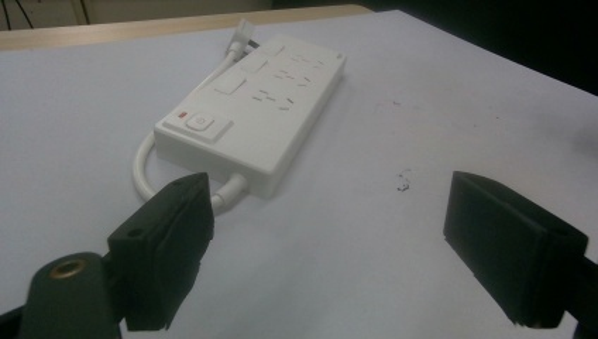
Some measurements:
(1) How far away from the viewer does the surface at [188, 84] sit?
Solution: Approximately 28.0 cm.
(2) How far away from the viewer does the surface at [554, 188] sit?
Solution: Approximately 26.9 cm.
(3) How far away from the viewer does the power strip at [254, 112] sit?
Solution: Approximately 22.7 cm.
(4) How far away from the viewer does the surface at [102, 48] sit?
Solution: Approximately 29.7 cm.
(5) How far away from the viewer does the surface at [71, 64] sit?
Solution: Approximately 26.8 cm.
